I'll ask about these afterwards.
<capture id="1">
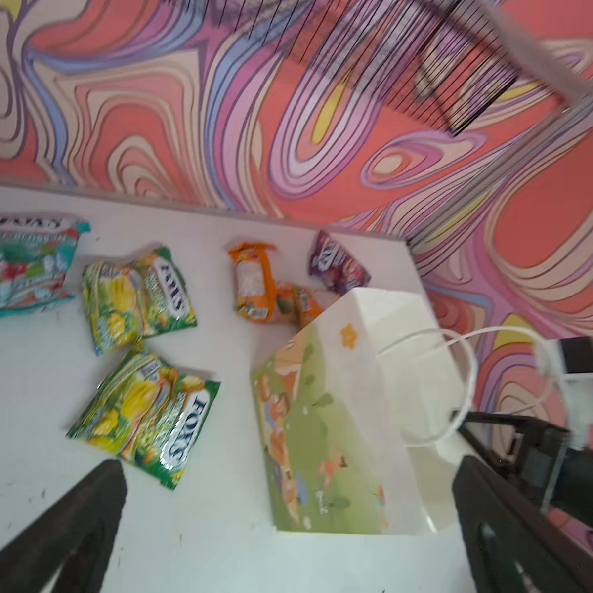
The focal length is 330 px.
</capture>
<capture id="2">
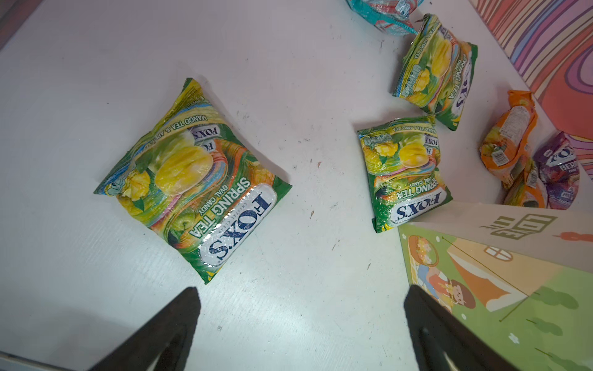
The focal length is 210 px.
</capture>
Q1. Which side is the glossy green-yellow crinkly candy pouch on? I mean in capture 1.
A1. left

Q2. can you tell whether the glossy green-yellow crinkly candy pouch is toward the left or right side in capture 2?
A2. right

